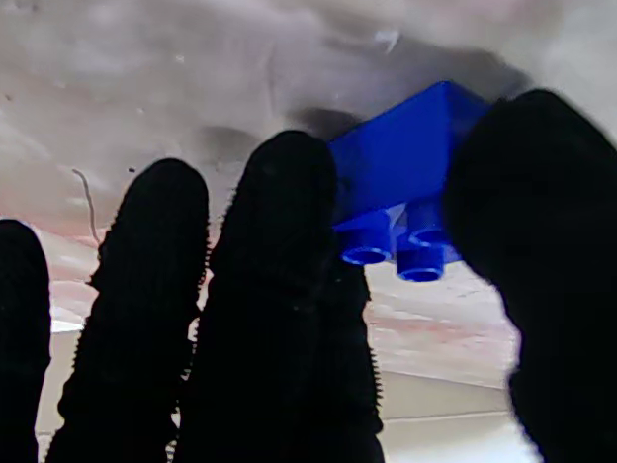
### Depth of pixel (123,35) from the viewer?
87 millimetres.

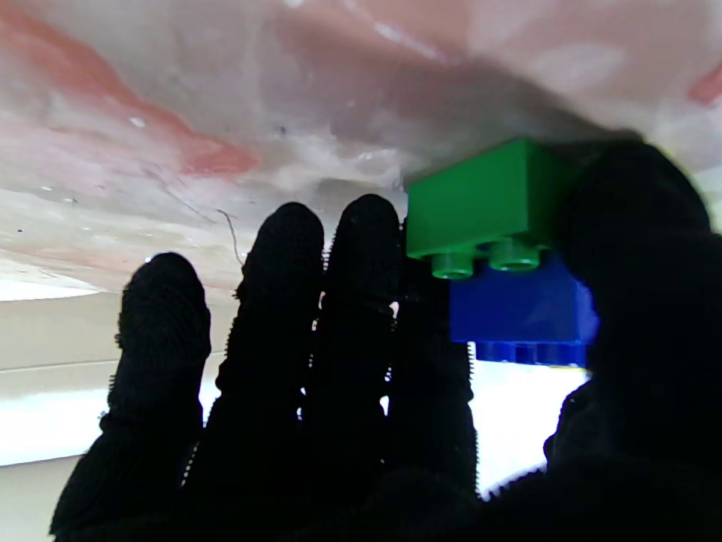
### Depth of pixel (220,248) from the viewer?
186 millimetres.

